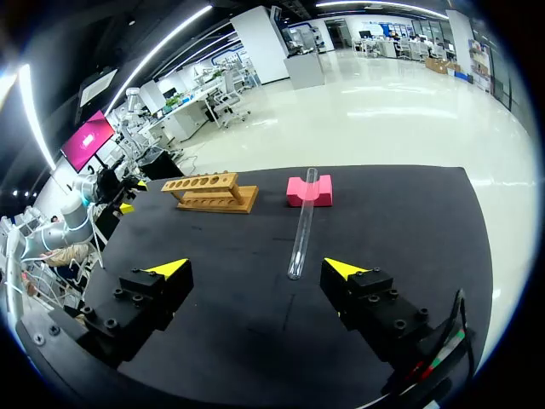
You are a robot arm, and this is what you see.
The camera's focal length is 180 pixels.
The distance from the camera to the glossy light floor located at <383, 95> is 6.6 feet.
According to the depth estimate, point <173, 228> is 1.4 feet from the camera.
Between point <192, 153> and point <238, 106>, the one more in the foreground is point <192, 153>.
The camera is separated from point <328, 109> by 7.2 feet.
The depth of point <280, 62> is 12.0 feet.
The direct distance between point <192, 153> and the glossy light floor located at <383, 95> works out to 10.9 feet.
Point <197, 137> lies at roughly 10.9 feet from the camera.
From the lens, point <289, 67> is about 9.4 feet away.
